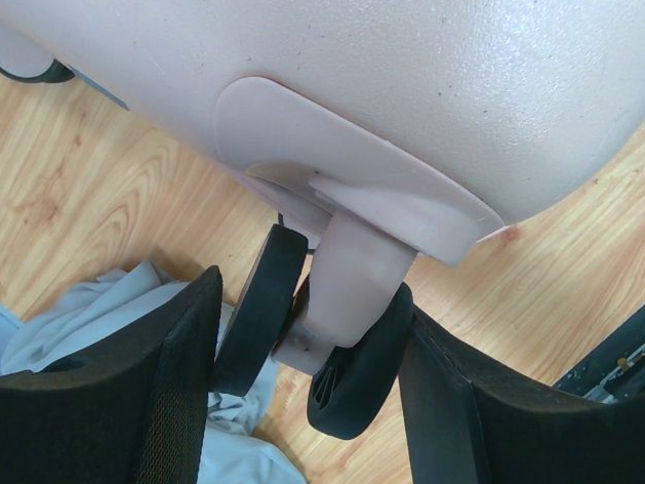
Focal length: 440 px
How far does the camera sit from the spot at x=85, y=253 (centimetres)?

That's 39.0 centimetres.

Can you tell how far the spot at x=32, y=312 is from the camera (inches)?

16.1 inches or so.

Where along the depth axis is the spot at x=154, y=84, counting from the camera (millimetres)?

Approximately 95 millimetres.

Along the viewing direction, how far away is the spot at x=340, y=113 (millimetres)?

Somewhere near 86 millimetres.

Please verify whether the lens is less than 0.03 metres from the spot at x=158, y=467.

no

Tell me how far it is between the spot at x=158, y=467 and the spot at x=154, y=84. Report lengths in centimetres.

7.6 centimetres or so.

